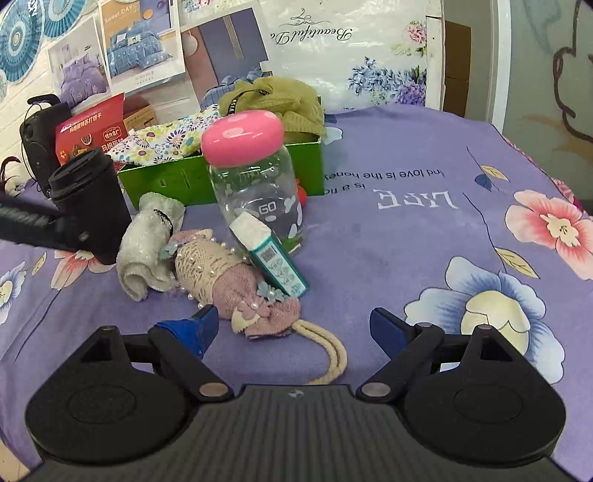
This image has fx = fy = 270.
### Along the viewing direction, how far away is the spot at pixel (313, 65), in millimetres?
448

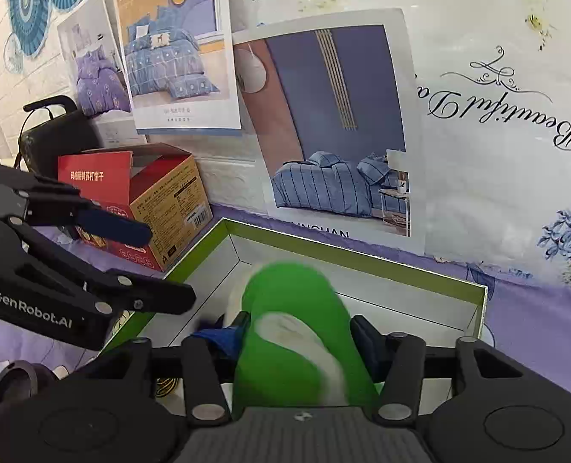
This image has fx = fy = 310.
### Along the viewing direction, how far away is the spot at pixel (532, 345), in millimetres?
217

